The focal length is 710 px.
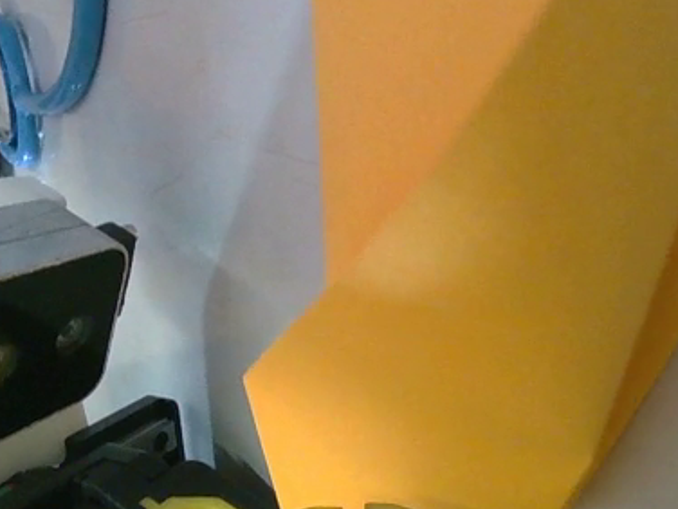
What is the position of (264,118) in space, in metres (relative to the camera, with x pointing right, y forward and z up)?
(-0.016, 0.152, 0.029)

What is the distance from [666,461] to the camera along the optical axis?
3.34 inches

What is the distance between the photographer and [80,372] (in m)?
0.16

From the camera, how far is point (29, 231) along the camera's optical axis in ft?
0.47

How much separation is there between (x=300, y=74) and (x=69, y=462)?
0.12m

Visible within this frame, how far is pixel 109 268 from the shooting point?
149mm

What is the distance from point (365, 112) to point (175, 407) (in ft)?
0.41

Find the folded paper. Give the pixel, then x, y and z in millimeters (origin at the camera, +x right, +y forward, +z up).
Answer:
(547, 269), at (29, 97, -2)

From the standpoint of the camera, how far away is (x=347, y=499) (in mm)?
118

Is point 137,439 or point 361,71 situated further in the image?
point 137,439

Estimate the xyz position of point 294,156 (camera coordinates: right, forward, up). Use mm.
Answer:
(-9, 144, 20)

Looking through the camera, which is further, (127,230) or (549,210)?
(127,230)

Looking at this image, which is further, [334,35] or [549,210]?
[334,35]

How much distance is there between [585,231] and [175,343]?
0.15 metres

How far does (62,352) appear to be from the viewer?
0.15 meters

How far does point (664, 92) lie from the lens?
83 mm

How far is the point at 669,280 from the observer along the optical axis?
86 mm

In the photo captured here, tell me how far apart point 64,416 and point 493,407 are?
124 millimetres
